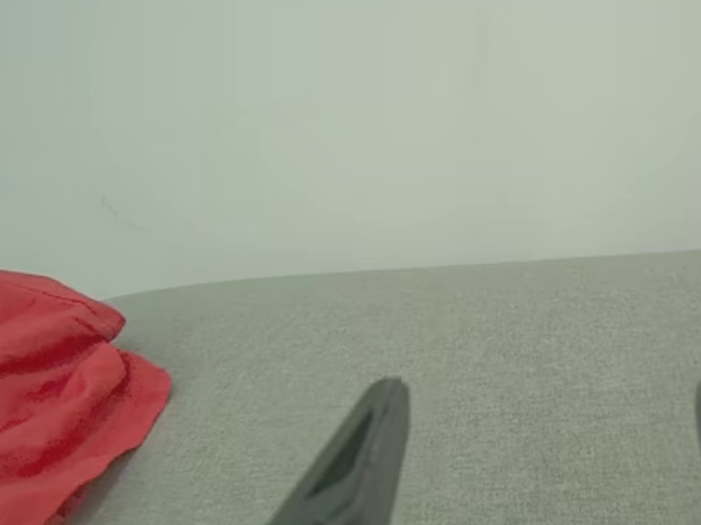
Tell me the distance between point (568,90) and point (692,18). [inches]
approx 4.4 in
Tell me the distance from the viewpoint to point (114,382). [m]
I'd say 0.378 m.
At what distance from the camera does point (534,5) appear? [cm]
Roughly 58.3 cm.
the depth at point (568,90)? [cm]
Its depth is about 59.7 cm.
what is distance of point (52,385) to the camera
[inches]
15.1 in or so.
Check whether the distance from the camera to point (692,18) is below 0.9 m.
yes
